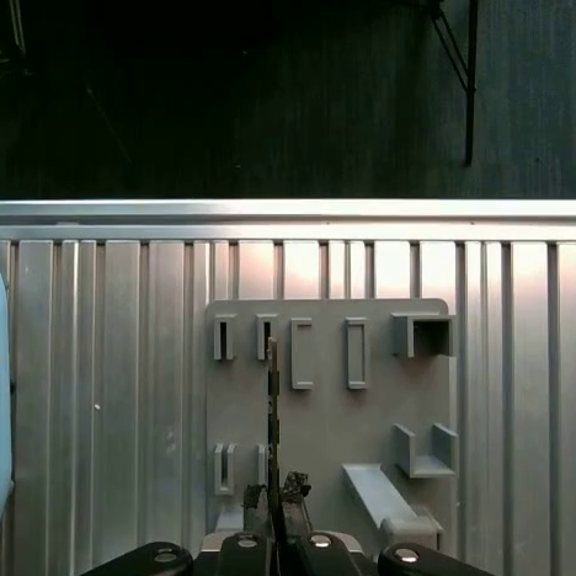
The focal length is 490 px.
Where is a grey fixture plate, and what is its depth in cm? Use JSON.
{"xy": [330, 414], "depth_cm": 41.6}
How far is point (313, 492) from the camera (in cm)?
41.7
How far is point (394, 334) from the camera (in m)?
0.413
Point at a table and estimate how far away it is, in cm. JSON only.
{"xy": [118, 371], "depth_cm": 43.1}
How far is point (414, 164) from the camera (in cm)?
124.6
